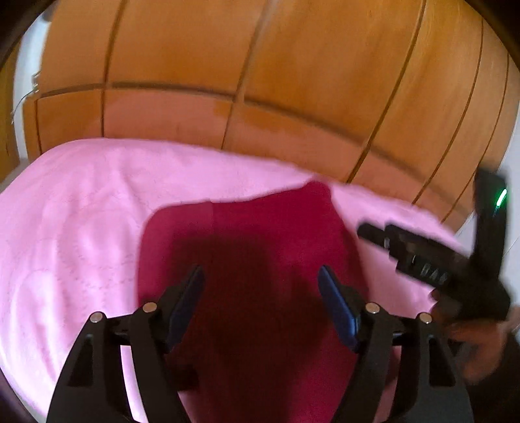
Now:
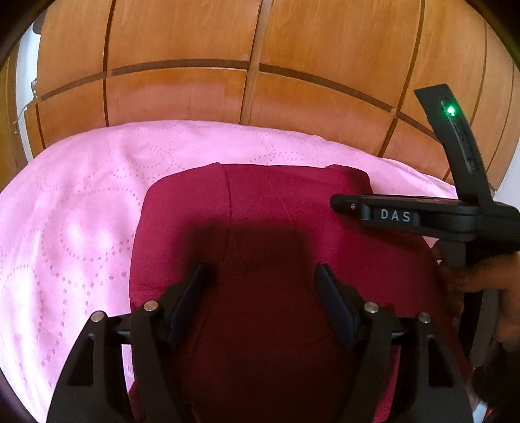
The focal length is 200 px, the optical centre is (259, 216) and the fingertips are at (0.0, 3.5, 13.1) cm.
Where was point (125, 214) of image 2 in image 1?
[128, 233]
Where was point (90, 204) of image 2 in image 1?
[98, 222]
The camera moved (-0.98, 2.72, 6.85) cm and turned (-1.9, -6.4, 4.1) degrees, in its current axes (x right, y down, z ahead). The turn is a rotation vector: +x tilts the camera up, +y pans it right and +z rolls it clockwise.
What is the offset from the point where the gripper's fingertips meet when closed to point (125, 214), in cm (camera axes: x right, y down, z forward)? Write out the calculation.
Match in image 1: (128, 233)
Lens distortion: too large to triangulate
Depth ≈ 15.8 cm
Right of the camera ≈ -12.7 cm
Down from the camera ≈ -0.2 cm
From the fingertips = (right, down, depth) - fingertips = (-12.7, -0.2, 15.8) - (0.0, 3.5, 13.1) = (-12.7, -3.7, 2.7) cm
Between the fingers? no
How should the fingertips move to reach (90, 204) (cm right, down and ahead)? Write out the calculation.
Match in image 1: (98, 222)
Lens distortion: noticeable, but triangulation still works here
With the camera's turn undone = (98, 222) rotated by (1.9, 6.4, -4.1) degrees = (133, 225)
Parallax in x = 133 - 90 = 43 px
Pixels from centre = 133 - 259 = -126 px
Depth = (focal length * move right - pixels from centre * move ahead) / parallax = (200 * (-0.98) - (-126) * 6.85) / 43 = (-196 - (-863.1)) / 43 = 667.1 / 43 = 15.5 cm
Right of the camera ≈ -18.0 cm
Down from the camera ≈ -1.3 cm
From the fingertips = (right, down, depth) - fingertips = (-18.0, -1.3, 15.5) - (0.0, 3.5, 13.1) = (-18.0, -4.8, 2.4) cm
Between the fingers? no
